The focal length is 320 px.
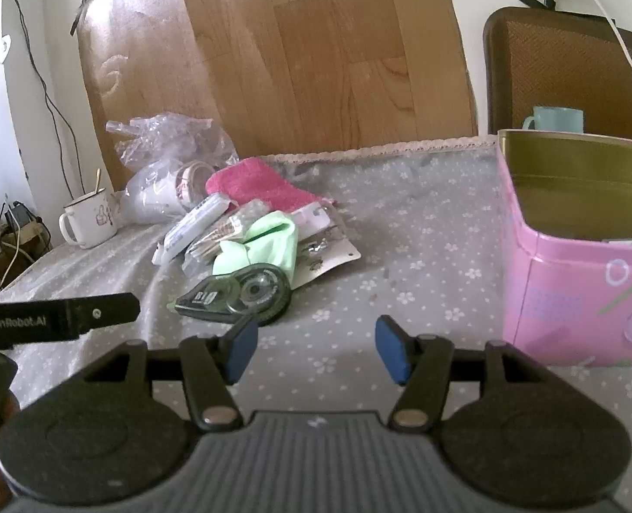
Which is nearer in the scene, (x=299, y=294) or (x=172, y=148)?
(x=299, y=294)

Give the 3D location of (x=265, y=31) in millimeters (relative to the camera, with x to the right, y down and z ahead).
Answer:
(-77, -340, 400)

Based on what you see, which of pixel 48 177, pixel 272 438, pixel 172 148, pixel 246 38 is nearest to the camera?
pixel 272 438

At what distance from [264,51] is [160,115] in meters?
0.217

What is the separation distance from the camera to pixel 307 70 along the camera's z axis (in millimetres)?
426

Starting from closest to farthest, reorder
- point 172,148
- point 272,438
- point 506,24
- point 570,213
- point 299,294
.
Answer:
1. point 272,438
2. point 299,294
3. point 570,213
4. point 506,24
5. point 172,148

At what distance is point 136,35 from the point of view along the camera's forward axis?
1.421ft

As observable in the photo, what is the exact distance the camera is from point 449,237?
26.2cm

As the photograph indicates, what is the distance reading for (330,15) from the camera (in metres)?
0.370

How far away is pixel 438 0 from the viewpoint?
326 mm

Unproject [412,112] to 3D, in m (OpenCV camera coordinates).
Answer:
(0.142, -0.211, 0.429)

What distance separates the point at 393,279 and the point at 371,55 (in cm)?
34.9

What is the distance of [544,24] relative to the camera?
10.87 inches

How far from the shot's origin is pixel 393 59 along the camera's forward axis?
39.1cm

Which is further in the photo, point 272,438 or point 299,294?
point 299,294

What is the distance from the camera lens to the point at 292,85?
1.456 ft

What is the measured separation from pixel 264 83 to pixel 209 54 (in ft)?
0.370

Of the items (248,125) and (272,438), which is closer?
(272,438)

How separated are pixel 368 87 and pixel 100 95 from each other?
0.562m

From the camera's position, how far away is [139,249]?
389 millimetres

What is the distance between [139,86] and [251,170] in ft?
1.090

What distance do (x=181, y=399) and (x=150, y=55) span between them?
1.922ft

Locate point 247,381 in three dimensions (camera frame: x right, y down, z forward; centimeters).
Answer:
(-3.8, 6.9, 16.6)
